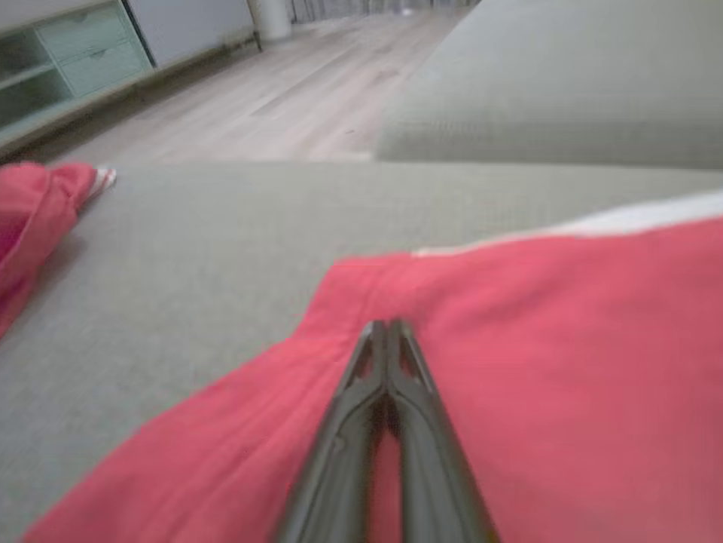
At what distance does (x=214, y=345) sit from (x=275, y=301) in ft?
0.100

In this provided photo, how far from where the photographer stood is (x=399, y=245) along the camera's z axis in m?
0.181

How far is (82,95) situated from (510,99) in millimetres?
2069

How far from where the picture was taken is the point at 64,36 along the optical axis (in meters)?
1.673

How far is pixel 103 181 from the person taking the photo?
329 millimetres

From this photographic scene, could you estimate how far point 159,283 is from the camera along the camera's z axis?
0.192 m

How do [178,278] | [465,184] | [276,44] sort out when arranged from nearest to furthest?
[178,278] → [465,184] → [276,44]

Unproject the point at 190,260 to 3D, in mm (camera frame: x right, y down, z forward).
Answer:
(-91, -5, 204)

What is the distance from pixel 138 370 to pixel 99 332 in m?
0.040

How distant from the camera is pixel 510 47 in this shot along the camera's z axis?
0.482 meters

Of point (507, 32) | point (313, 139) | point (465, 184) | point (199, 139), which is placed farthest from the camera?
point (199, 139)

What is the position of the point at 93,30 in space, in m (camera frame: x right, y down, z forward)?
(-1.212, -1.090, 1.775)

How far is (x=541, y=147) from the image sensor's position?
0.390 metres

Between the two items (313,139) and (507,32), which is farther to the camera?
(313,139)

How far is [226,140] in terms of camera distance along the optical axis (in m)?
1.492

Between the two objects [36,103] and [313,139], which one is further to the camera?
[36,103]

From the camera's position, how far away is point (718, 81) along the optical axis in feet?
1.121

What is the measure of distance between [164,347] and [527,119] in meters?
0.399

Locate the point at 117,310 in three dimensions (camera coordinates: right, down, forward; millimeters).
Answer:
(-116, 19, 181)

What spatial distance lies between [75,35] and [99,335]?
2187 millimetres

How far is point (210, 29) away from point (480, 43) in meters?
2.372

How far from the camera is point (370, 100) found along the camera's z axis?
155.6 centimetres

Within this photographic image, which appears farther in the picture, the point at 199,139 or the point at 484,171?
the point at 199,139
